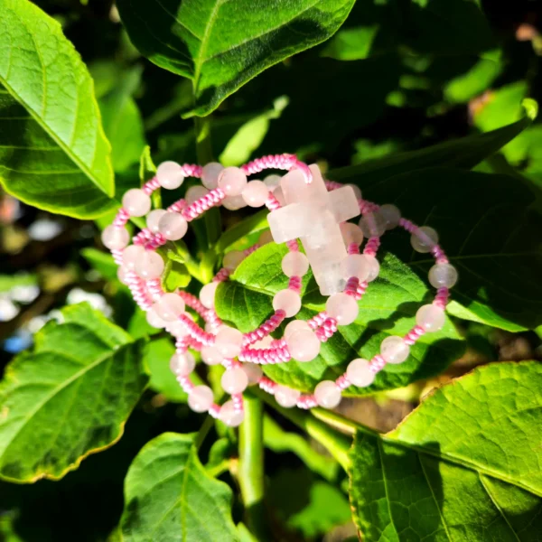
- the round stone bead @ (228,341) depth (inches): 8.6
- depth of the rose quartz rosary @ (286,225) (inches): 8.1
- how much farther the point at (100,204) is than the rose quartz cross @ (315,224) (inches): 1.8
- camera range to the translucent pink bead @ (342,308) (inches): 8.5
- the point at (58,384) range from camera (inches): 10.3
